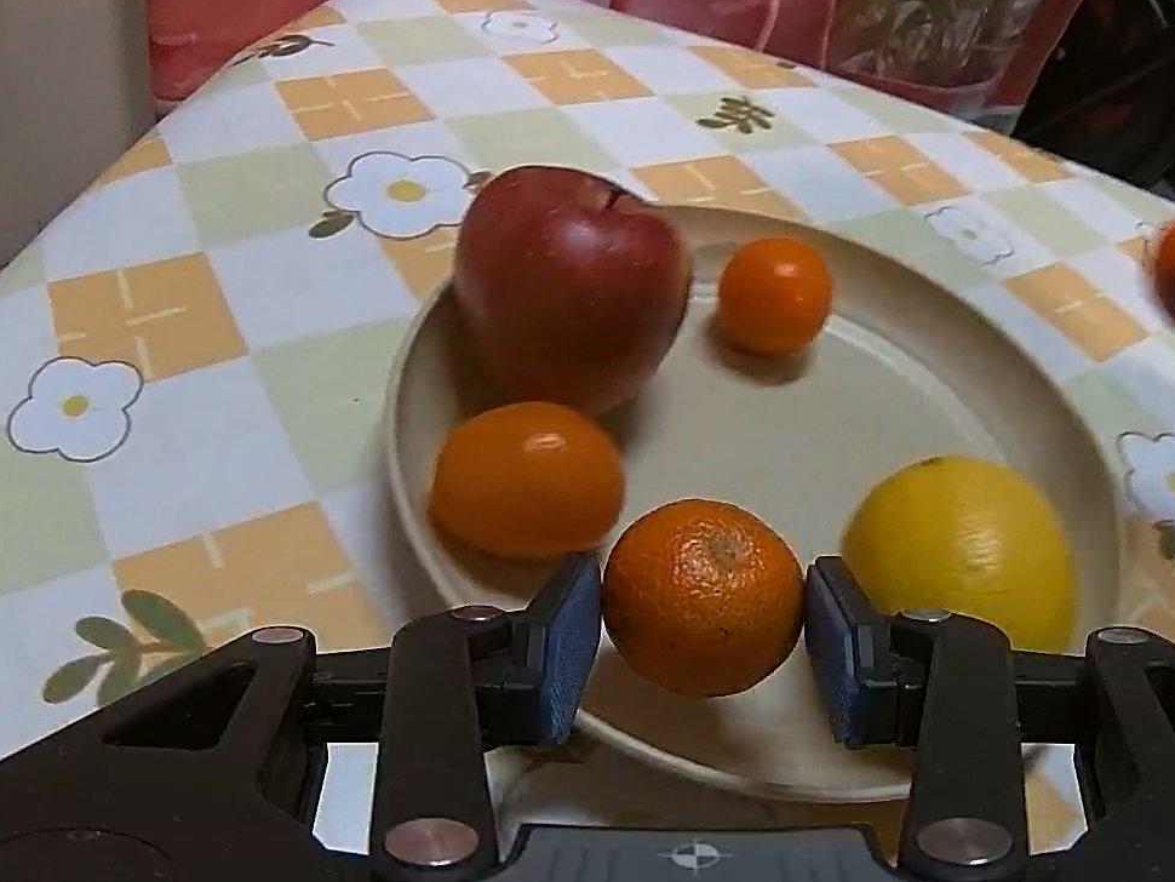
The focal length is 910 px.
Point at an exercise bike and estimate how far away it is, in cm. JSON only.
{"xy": [1129, 97], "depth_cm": 130.8}
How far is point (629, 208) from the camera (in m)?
0.221
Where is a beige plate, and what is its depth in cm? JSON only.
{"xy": [907, 376], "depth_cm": 29.1}
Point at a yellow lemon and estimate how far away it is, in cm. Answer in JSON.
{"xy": [955, 534], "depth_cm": 17.5}
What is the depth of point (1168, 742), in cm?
6.9
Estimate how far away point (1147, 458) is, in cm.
30.2
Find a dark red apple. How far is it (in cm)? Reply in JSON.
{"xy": [571, 278], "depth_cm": 20.1}
